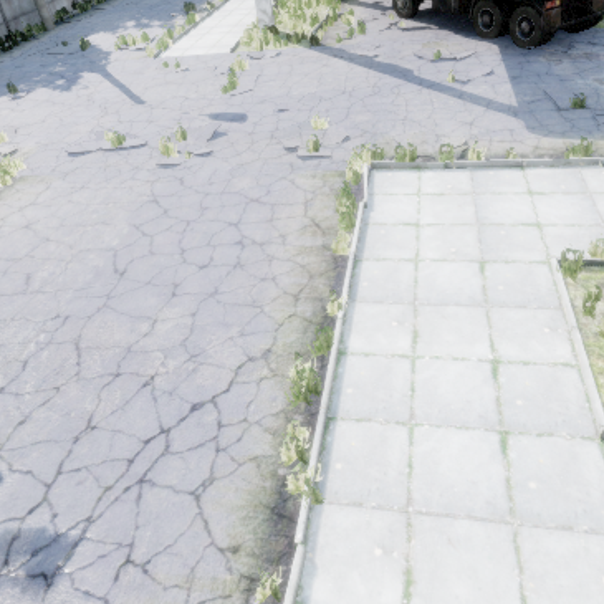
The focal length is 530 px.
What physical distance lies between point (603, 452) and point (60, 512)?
585 cm

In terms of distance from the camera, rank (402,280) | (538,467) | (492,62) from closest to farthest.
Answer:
(538,467)
(402,280)
(492,62)

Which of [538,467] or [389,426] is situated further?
[389,426]

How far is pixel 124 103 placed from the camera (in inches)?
620

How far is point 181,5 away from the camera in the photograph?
2599 cm

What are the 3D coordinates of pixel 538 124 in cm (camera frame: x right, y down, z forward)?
(534, -401, 1131)

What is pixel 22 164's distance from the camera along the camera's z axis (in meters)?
13.0

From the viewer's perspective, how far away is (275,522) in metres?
5.81

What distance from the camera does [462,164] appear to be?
10332mm

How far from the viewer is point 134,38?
68.2 feet

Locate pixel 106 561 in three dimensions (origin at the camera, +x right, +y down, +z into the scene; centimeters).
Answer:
(-193, 252, 578)

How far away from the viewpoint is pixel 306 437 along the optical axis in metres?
6.25

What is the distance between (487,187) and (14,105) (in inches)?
611

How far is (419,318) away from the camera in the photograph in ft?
24.8

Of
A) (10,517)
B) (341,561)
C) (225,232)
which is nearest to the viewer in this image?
(341,561)

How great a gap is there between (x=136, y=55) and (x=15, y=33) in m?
8.97

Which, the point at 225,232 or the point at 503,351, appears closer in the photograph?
the point at 503,351

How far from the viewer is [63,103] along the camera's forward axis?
16457mm

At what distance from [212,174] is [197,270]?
3.40 metres

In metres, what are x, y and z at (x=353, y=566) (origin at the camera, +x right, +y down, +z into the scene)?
(0.49, 2.43, 5.40)

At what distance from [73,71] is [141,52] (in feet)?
8.93

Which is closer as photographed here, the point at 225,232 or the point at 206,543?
the point at 206,543

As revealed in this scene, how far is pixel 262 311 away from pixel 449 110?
7.82 meters
